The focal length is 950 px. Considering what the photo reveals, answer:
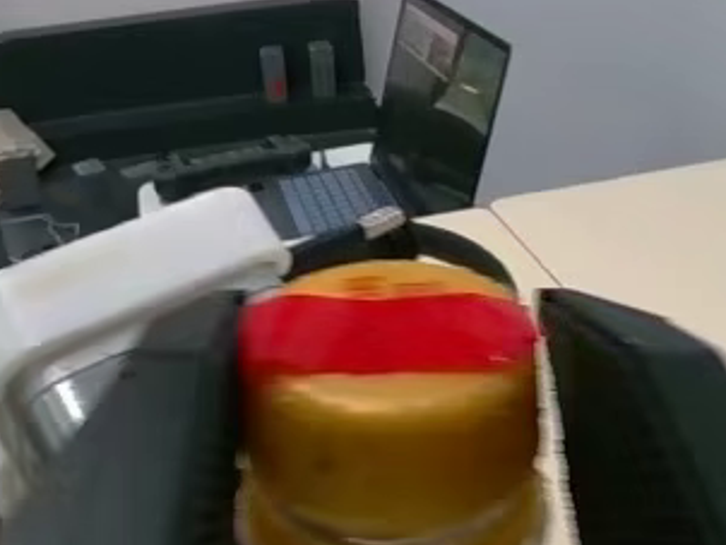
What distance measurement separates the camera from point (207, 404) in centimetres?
7.4

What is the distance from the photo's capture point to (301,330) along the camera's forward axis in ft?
0.284

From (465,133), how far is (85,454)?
82.2 centimetres

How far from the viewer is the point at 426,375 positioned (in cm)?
8.2

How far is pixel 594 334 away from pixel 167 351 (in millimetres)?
37

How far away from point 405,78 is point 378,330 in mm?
900

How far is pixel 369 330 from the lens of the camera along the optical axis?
86 mm

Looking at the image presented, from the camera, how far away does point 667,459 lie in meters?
0.071

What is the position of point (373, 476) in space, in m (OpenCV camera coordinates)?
(0.001, 0.017, 0.079)

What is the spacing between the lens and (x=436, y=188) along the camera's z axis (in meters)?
0.911

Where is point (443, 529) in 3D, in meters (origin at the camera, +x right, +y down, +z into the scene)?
(0.007, 0.022, 0.082)

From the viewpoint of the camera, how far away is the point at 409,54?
3.118 feet

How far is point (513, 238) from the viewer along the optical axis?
63.8 cm

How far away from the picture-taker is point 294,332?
86 mm

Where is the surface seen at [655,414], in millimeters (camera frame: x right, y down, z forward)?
(22, 11, 74)
